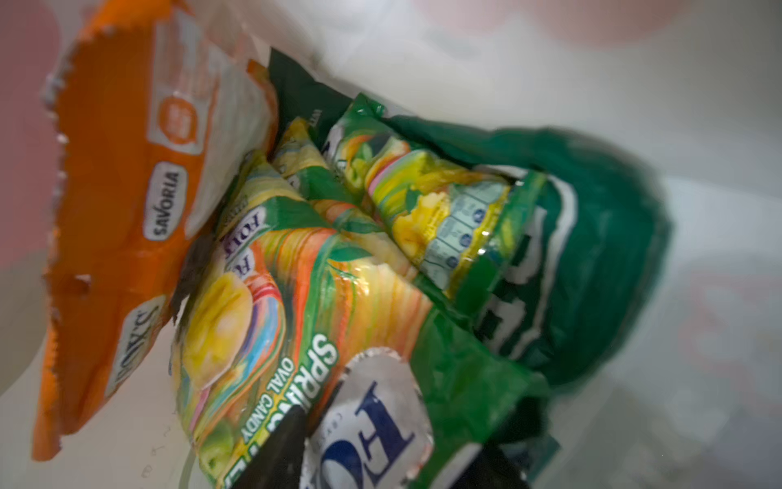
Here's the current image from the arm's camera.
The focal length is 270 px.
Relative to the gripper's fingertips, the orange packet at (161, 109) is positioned 5.6 centimetres to the left, 8.9 centimetres up and 2.1 centimetres forward.
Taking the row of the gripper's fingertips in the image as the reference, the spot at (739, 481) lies below it.
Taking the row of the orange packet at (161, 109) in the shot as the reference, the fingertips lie below it.
